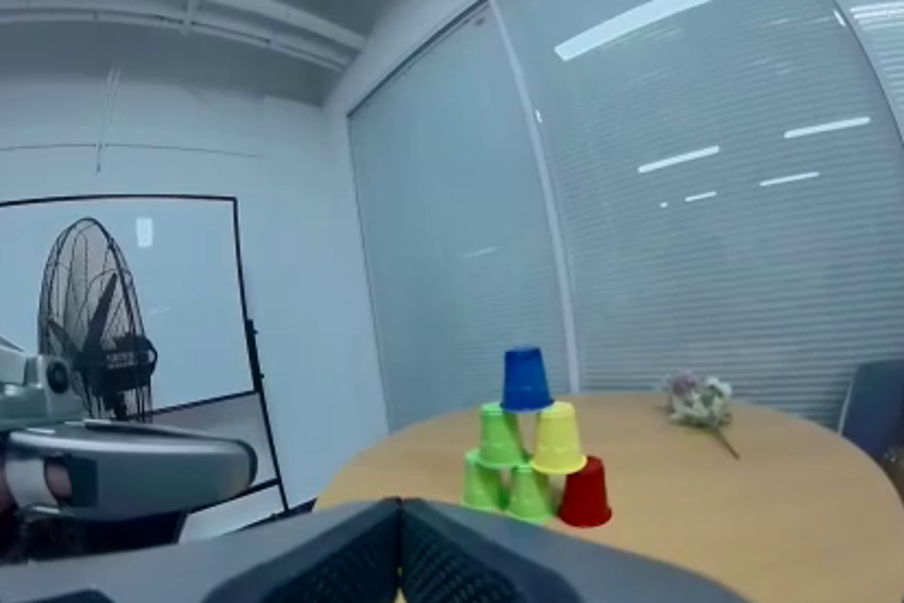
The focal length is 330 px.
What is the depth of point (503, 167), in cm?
115.8
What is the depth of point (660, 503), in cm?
35.8
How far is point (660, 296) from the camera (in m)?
0.829
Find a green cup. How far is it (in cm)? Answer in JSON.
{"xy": [498, 453], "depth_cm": 42.1}
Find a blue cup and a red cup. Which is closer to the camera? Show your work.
Blue cup: pixel (527, 389), depth: about 39.9 cm
Red cup: pixel (586, 488), depth: about 36.1 cm
Depths: 36.1 < 39.9
Answer: red cup
